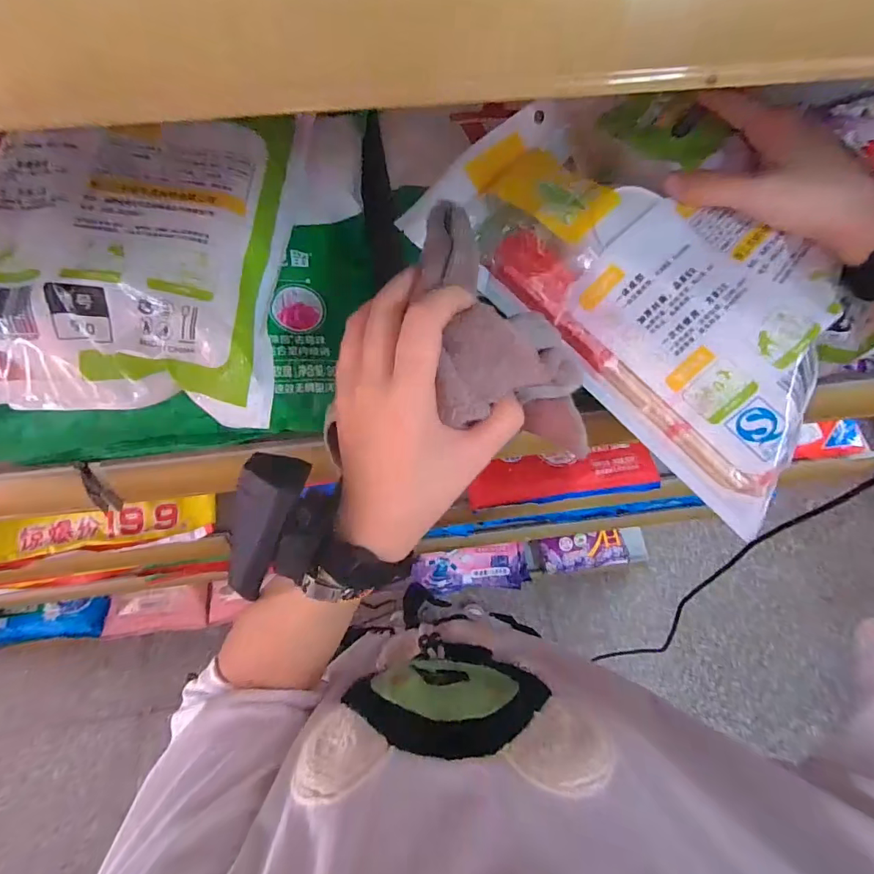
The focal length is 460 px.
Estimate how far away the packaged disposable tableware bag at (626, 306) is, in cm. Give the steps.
Edges: (461, 157), (792, 457)
Real span ≈ 28.4 cm
Apparent span = √((792 - 461)² + (457 - 157)²) = 447 px
Depth = focal length · real span / apparent span = 460 · 28.4 / 447 = 29.2 cm
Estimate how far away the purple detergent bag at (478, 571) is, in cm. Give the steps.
Edges: (412, 573), (527, 565)
Real span ≈ 31.3 cm
Apparent span = √((527 - 412)² + (573 - 565)²) = 115 px
Depth = focal length · real span / apparent span = 460 · 31.3 / 115 = 125.2 cm
